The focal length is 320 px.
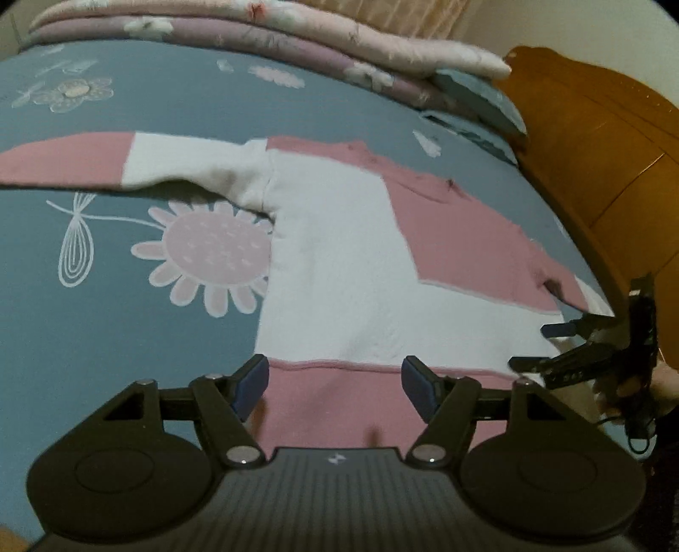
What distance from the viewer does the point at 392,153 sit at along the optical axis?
0.541m

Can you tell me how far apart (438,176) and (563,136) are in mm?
766

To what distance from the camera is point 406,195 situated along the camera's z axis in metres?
0.438

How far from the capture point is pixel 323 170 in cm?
39.4

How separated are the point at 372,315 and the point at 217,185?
0.661ft

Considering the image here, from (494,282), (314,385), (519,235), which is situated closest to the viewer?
(314,385)

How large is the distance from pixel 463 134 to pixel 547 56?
77.6cm

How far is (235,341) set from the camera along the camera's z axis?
0.214 metres

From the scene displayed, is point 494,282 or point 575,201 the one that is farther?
point 575,201

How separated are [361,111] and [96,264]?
652 mm

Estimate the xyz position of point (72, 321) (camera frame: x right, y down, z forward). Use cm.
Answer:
(-18.4, 2.3, 16.5)

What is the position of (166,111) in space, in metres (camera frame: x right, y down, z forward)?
(-0.253, -0.265, 0.374)

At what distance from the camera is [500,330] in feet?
1.073

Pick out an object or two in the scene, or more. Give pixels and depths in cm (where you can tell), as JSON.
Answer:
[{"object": "wooden headboard", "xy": [603, 170]}, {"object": "bedsheet", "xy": [127, 348], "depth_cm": 17.6}]

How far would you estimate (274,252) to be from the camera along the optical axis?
27.8cm

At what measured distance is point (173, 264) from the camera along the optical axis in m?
0.230

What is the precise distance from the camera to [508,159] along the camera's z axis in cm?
98.7

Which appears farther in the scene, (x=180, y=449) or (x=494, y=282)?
(x=494, y=282)
